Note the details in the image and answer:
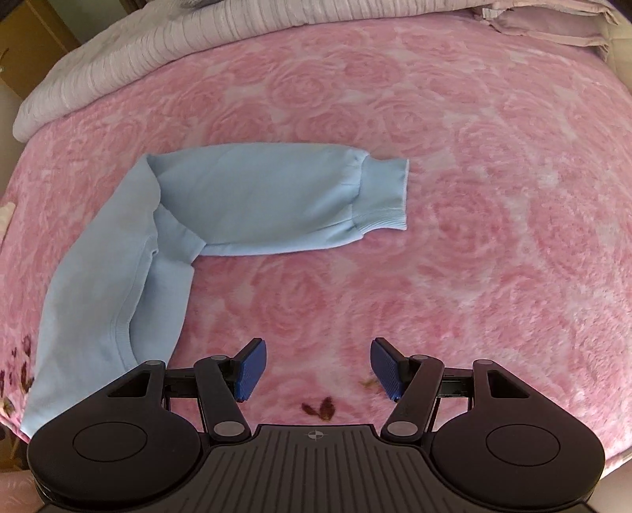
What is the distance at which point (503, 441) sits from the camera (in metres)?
0.047

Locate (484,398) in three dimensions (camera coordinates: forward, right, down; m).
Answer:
(0.064, 0.046, 0.032)

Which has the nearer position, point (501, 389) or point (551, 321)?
point (501, 389)

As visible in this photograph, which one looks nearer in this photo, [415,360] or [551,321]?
[415,360]

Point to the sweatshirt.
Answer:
[117, 268]

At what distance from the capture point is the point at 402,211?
27.6cm

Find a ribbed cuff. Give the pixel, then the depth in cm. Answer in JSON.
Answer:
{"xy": [385, 193], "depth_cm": 29.0}

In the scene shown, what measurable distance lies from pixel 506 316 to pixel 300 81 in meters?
0.427

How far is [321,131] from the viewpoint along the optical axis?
34.6cm

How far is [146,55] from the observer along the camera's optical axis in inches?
17.87

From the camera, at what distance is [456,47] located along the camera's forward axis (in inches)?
14.60

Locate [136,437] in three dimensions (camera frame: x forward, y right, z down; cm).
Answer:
(5.0, -3.8, 3.5)

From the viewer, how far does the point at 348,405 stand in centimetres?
24.2

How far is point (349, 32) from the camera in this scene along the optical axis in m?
0.420

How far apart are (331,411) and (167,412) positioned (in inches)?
8.14

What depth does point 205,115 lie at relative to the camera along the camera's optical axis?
15.92 inches

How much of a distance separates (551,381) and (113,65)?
975 mm

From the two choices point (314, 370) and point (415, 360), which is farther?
point (314, 370)

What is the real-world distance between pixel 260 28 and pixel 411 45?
303 mm
